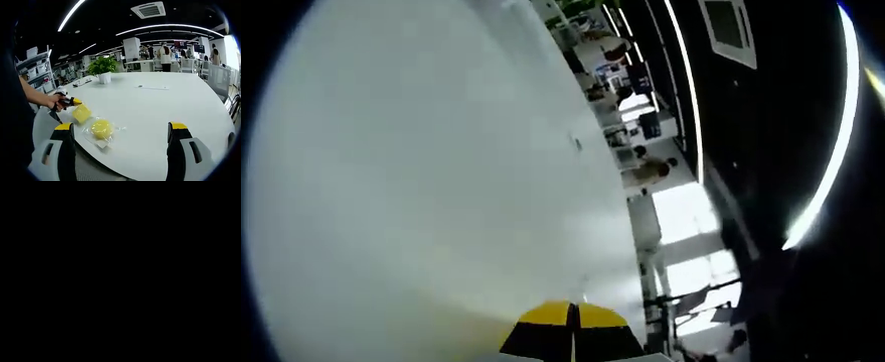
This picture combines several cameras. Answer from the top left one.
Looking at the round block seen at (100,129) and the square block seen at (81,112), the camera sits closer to the round block.
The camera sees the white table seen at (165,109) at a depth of 13.2 inches.
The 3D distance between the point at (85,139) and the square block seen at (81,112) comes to 5.9 inches.
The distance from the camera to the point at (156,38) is 196.5 inches.
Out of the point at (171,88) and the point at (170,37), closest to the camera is the point at (171,88).
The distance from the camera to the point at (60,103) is 13.3 inches.
